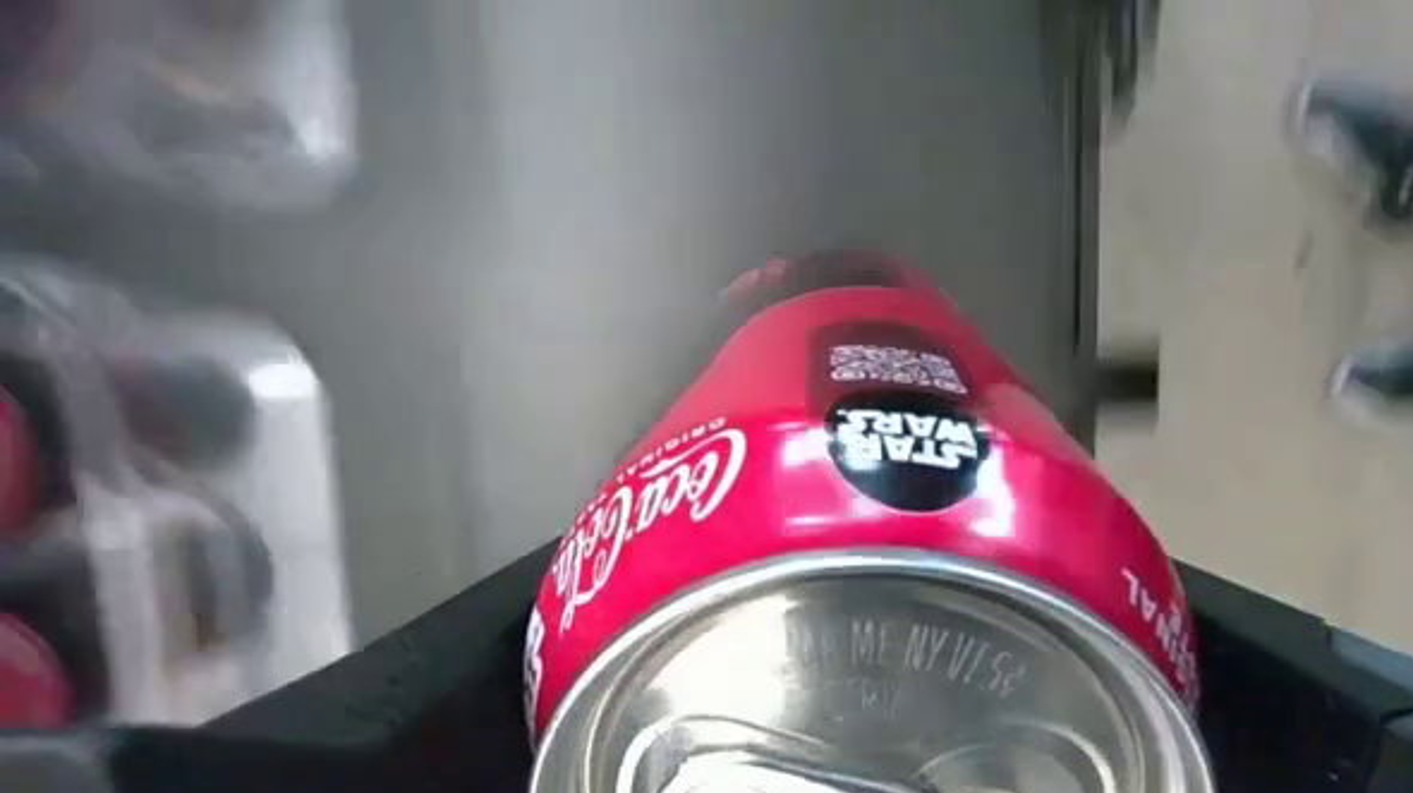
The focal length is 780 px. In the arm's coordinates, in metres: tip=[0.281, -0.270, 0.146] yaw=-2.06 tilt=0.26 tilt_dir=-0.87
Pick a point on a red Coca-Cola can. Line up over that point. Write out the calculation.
Red Coca-Cola can: at (868, 628)
Spot straight below the gripper: (844, 573)
Error right in the picture: about -0.009 m (measured parallel to the ground, though from here the point appears right of the landing spot)
Error up in the picture: about 0.013 m (measured parallel to the ground, though from here the point appears below the landing spot)
Picture right, in the arm's axes = (cos(yaw), sin(yaw)) = (cos(-2.06), sin(-2.06)) = (-0.470, -0.883)
Picture up, in the arm's axes = (-sin(yaw), cos(yaw)) = (0.883, -0.470)
Move = error right * picture right + error up * picture up = -0.009 * (-0.470, -0.883) + 0.013 * (0.883, -0.470) = (0.016, 0.002) m
New position = tip + move = (0.281, -0.270) + (0.016, 0.002) = (0.297, -0.268) m
Distance to move = sqrt(0.016^2 + 0.002^2) = 0.016 m
Lined up already (within 0.02 m)? 0.016 < 0.02, so yes
